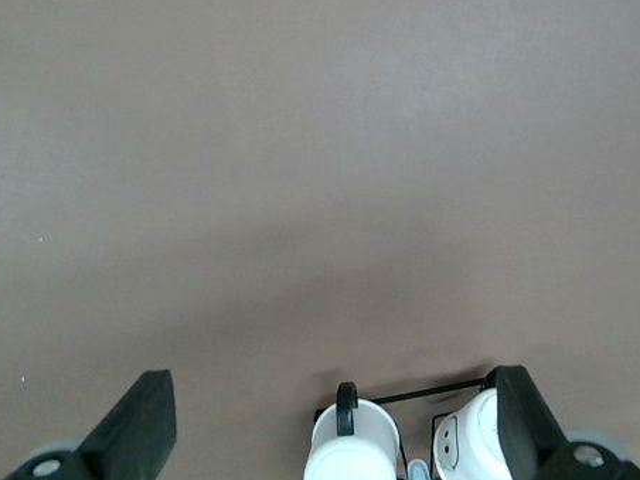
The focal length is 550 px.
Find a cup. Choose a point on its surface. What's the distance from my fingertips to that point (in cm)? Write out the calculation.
Where the fingertips would meet: at (337, 377), depth: about 16.4 cm
Cup: at (349, 473), depth: about 50.2 cm
Forward = object depth - fingertip depth = 50.2 - 16.4 = 33.8 cm
Right of the fingertips: about -1.1 cm
Down from the fingertips: about 21.3 cm
Distance = sqrt(forward^2 + right^2 + down^2) = sqrt(33.8^2 + (-1.1)^2 + 21.3^2) = 40.0 cm
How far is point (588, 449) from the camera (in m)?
0.105
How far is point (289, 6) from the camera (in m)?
0.612
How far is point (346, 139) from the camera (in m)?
0.626
